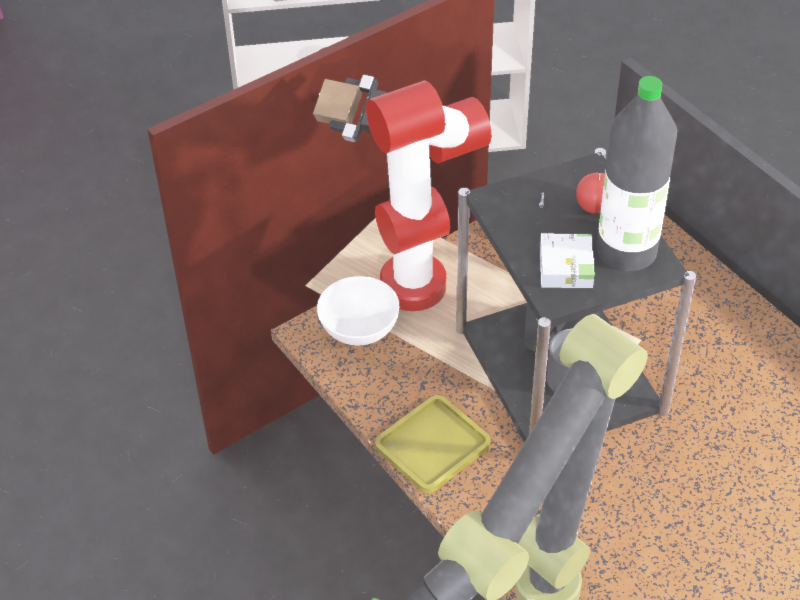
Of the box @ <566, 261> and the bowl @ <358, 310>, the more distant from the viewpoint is the bowl.
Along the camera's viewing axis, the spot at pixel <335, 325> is 8.1 feet out.
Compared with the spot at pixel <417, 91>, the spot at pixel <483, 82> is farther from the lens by 2.3 feet.
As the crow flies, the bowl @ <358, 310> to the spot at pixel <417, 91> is 1.4 feet.
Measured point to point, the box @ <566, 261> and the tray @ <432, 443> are 1.3 feet apart.
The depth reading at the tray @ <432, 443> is 7.6 feet.
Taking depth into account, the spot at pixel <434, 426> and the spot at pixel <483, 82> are 2.9 feet apart.
